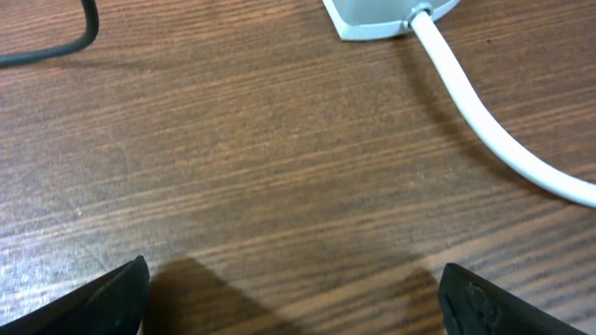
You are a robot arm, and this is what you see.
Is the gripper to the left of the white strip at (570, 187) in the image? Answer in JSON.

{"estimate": true}

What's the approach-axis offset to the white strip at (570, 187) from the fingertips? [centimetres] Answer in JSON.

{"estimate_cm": 1.9}

